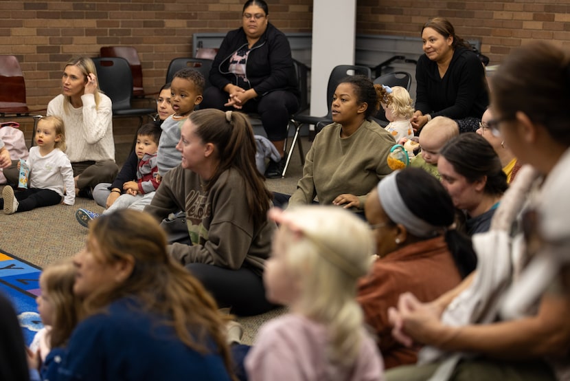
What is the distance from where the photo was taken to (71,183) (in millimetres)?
5574

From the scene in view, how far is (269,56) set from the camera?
21.8ft

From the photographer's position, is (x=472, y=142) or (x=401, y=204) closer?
(x=401, y=204)

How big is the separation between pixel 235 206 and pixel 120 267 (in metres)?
1.40

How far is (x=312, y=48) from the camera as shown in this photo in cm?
825

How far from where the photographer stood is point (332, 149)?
14.1 ft

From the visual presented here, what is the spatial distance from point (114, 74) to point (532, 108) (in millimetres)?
6202

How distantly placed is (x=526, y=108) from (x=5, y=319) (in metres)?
1.22

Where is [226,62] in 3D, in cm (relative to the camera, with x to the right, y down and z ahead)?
(-51, -111, 677)

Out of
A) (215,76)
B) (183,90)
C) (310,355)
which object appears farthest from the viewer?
(215,76)

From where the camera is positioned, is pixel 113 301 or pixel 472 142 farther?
pixel 472 142

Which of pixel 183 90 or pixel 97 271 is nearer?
pixel 97 271

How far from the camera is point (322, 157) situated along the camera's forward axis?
14.1ft

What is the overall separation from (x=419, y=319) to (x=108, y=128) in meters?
4.59

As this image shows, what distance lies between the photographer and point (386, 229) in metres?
2.22

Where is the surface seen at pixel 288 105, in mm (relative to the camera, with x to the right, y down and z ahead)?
(26, -720, 6637)

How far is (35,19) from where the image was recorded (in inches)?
298

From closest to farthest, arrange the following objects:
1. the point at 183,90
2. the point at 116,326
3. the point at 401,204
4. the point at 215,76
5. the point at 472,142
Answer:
the point at 116,326 < the point at 401,204 < the point at 472,142 < the point at 183,90 < the point at 215,76

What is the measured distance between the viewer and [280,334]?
4.91ft

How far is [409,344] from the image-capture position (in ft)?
6.29

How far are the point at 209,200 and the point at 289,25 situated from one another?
589 centimetres

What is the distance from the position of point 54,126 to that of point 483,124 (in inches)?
124

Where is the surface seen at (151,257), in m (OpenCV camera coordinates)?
(-0.33, 0.17, 1.96)
